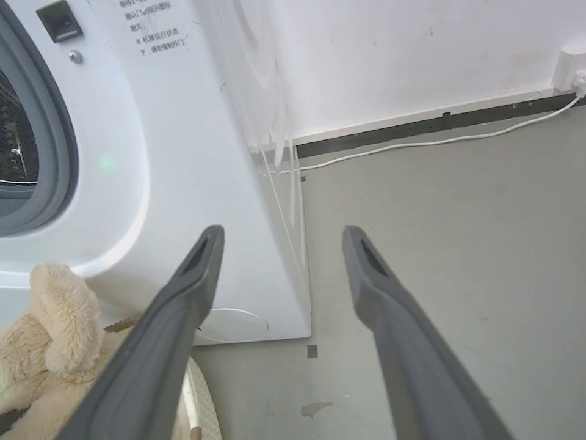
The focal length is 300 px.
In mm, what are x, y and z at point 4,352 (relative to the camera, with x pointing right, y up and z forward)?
(-273, -126, 256)

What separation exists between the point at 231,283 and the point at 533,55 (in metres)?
0.83

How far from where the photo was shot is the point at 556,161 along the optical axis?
2.151ft

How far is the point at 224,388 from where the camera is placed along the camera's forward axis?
1.515 feet

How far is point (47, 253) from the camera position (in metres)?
0.34

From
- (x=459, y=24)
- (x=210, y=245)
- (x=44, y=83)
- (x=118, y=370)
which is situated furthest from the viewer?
(x=459, y=24)

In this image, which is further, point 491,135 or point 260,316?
point 491,135

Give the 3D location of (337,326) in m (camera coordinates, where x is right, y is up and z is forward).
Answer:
(0.072, -0.177, 0.504)

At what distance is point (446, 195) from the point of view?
2.146 ft

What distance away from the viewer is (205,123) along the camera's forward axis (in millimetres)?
211

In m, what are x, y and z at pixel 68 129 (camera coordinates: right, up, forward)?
(-0.192, 0.077, 0.238)

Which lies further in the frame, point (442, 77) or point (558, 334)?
point (442, 77)

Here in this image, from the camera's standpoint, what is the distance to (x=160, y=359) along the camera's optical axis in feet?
0.20

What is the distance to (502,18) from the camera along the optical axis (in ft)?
2.06

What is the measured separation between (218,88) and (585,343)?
1.860 ft

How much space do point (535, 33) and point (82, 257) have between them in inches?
37.62

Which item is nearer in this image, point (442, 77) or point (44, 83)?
point (44, 83)

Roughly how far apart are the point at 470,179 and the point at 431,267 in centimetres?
25.7

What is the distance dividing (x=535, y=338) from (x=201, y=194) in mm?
501

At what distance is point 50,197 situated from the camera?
0.914ft

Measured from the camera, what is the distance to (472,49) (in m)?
0.67

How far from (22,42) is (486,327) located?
620mm

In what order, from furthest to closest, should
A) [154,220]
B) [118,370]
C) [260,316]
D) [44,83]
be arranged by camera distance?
1. [260,316]
2. [154,220]
3. [44,83]
4. [118,370]
